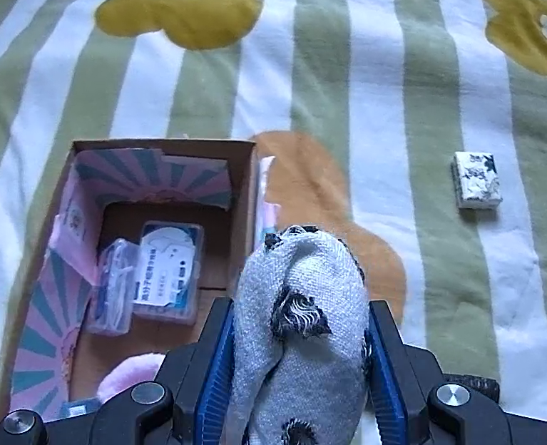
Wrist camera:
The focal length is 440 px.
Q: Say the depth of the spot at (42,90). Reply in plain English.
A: The camera is 484 mm from the spot at (42,90).
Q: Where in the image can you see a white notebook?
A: This photo doesn't show any white notebook.
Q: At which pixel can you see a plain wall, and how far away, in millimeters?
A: This image doesn't seem to have a plain wall in it.
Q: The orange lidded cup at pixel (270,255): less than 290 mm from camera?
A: I can't answer that: there isn't an orange lidded cup in the photo.
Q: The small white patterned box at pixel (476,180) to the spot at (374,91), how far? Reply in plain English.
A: roughly 164 mm
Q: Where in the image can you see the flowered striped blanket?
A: (373,64)
